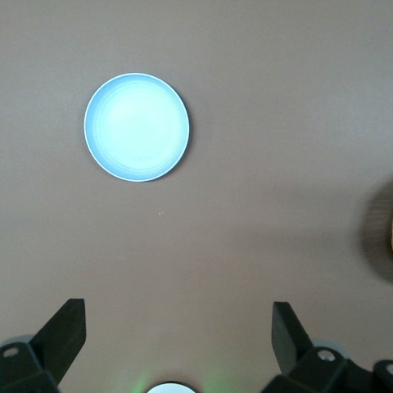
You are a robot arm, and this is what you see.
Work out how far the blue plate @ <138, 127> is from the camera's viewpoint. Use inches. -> around 24.1 in
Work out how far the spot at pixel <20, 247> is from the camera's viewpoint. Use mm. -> around 670 mm
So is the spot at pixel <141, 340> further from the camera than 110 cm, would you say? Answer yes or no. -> no
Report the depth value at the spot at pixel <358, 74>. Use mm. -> around 580 mm
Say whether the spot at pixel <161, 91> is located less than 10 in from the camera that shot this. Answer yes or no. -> no
